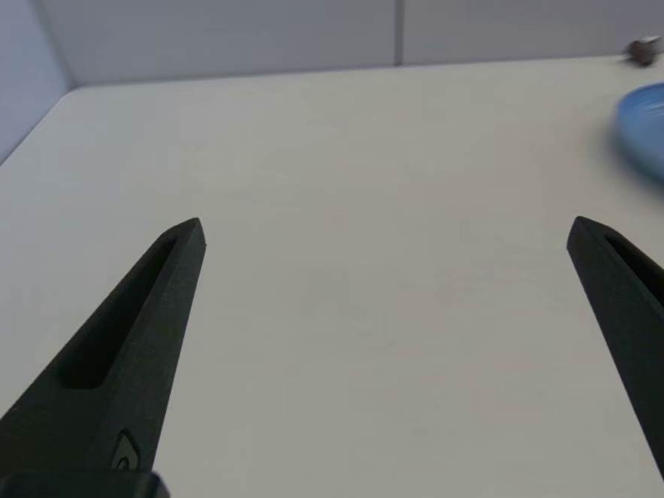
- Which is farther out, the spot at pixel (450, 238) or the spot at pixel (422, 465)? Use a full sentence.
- Ranking the spot at pixel (450, 238) and the spot at pixel (422, 465) by depth, the farther comes out as the spot at pixel (450, 238).
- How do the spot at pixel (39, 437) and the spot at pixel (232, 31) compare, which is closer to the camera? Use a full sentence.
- Weighing the spot at pixel (39, 437) against the spot at pixel (232, 31) for camera distance, the nearer is the spot at pixel (39, 437).
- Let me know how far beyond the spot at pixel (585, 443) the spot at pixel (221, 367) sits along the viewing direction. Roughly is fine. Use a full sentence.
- The distance from the camera to the spot at pixel (221, 367) exceeds that to the spot at pixel (585, 443) by 2 in.
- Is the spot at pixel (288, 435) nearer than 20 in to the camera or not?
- Yes.
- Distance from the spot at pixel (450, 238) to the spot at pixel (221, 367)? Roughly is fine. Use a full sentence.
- The spot at pixel (221, 367) and the spot at pixel (450, 238) are 7 in apart.
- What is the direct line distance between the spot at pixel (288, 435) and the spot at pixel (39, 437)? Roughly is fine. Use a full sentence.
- As the crow flies, the spot at pixel (288, 435) to the spot at pixel (39, 437) is 8 in.
